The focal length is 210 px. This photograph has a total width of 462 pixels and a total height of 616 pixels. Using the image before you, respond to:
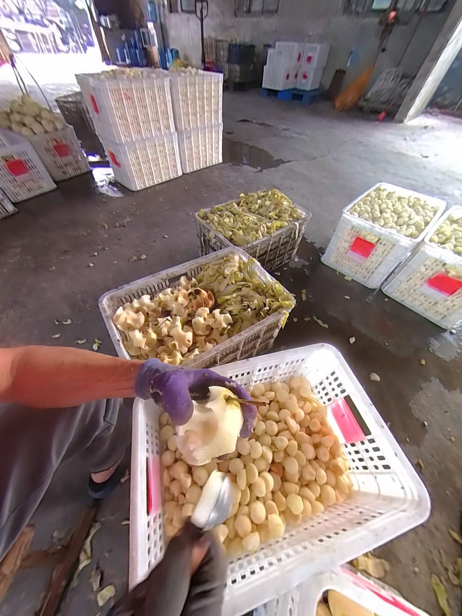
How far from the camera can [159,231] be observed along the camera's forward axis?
53.17 inches

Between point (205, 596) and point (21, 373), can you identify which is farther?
point (21, 373)

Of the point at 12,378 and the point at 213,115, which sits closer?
the point at 12,378

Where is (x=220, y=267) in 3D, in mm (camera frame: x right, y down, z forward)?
(-38, -154, 779)

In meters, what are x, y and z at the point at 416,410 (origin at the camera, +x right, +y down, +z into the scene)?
(0.680, 0.374, 0.756)

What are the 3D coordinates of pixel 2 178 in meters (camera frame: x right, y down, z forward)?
(-1.606, -0.907, 1.452)

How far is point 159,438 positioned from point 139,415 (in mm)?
175

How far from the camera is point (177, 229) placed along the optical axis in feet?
4.466

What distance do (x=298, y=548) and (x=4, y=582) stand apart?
19.11 inches

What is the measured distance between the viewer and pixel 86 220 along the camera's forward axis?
4.541 ft

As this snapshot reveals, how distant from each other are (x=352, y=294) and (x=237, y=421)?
3.574ft

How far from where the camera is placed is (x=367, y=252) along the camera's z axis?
1.025 meters

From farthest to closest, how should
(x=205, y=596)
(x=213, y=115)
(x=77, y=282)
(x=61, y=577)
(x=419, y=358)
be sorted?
(x=213, y=115), (x=77, y=282), (x=419, y=358), (x=61, y=577), (x=205, y=596)

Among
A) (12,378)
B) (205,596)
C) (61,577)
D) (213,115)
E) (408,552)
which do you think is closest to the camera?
(205,596)

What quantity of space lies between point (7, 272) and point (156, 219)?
0.860 m

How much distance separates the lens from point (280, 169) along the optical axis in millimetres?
2049

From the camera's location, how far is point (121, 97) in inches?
50.86

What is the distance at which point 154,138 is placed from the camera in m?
1.522

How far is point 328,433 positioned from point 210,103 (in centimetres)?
229.0

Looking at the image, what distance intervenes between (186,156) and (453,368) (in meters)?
2.192

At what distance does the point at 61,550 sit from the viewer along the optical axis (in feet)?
1.638

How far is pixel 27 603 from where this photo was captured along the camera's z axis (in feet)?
1.544

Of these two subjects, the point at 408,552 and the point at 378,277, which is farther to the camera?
the point at 378,277
